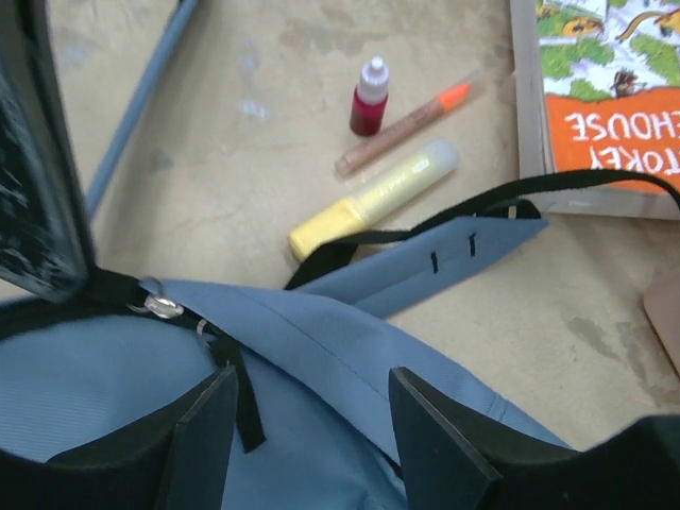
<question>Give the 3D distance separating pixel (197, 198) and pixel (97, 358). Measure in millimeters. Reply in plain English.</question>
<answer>The direct distance between pixel (197, 198) and pixel (97, 358) works out to 132 mm.</answer>
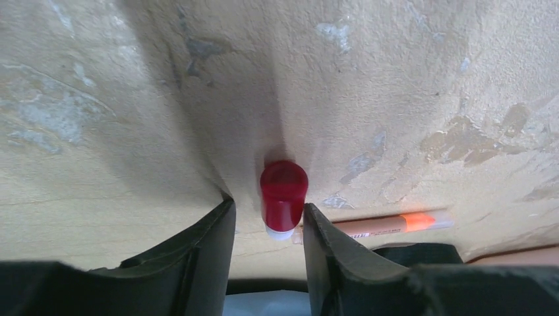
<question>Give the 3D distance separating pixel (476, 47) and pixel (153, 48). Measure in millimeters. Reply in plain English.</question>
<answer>The direct distance between pixel (476, 47) and pixel (153, 48) works out to 99 mm.</answer>
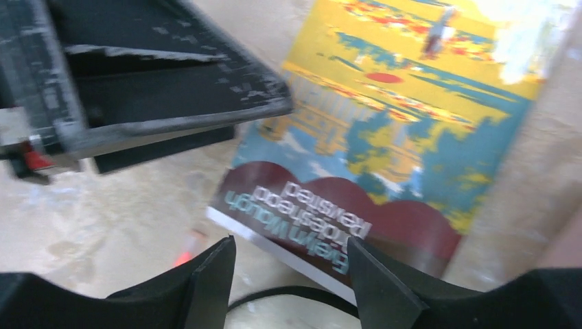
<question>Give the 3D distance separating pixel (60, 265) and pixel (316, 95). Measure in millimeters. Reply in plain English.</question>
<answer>The direct distance between pixel (60, 265) and pixel (316, 95) works out to 229 mm.</answer>
